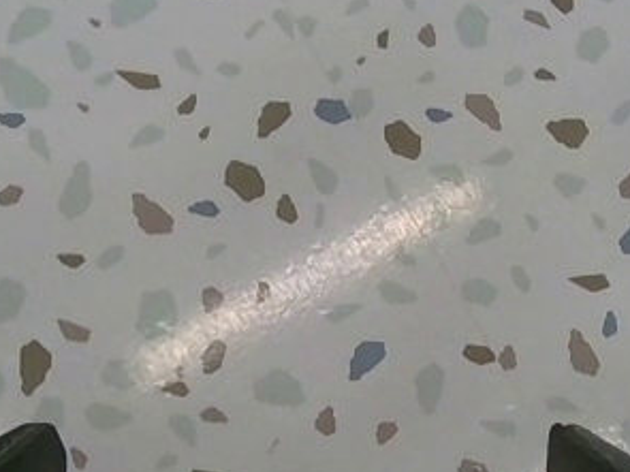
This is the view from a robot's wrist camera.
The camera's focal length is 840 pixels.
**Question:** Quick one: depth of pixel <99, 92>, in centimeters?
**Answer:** About 34.9 cm from the camera.

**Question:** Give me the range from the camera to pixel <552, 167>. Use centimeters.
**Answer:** Somewhere near 36.9 cm.

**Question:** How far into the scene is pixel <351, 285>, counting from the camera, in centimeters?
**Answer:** Looks like 34.1 cm.

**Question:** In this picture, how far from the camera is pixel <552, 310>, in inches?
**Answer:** Around 13.8 in.

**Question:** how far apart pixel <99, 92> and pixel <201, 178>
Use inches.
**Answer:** Looks like 2.2 in.

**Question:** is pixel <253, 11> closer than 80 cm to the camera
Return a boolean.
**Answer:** true

